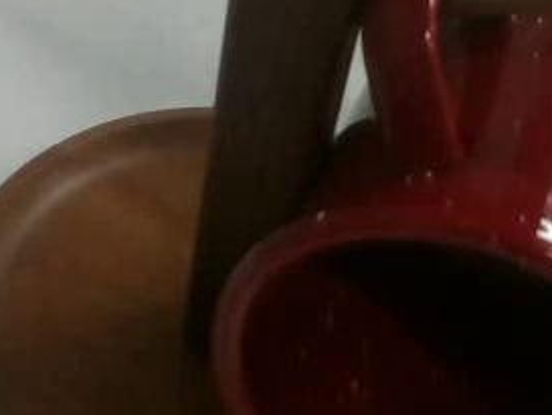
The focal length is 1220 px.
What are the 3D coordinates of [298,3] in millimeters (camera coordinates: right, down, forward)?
(4, -39, 237)

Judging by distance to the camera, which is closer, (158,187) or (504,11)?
(504,11)

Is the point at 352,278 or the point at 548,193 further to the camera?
the point at 352,278

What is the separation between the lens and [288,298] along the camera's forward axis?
29.1 cm

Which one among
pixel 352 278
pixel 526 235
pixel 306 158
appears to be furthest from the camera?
pixel 352 278

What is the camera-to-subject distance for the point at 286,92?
25.5 centimetres

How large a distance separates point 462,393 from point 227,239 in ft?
0.225

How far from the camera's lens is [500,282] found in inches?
12.13

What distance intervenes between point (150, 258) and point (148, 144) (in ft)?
0.135

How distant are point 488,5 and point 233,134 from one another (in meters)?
0.071

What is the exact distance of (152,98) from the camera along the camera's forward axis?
40.5 cm

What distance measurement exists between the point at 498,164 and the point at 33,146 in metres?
0.195

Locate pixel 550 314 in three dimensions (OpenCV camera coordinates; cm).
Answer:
(6.8, 2.7, 29.7)

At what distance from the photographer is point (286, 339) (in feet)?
0.956

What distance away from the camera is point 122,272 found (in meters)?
0.354

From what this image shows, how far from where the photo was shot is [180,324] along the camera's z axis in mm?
346

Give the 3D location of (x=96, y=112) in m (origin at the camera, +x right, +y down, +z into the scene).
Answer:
(-0.056, -0.030, 0.398)

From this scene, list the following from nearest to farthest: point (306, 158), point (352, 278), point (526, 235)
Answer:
point (526, 235), point (306, 158), point (352, 278)

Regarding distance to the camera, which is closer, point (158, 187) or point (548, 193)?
point (548, 193)

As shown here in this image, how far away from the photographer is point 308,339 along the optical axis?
0.295 metres

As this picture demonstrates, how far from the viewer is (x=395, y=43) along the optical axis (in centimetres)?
22.2

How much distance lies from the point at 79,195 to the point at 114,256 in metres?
0.023

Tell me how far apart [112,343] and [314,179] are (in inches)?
3.72
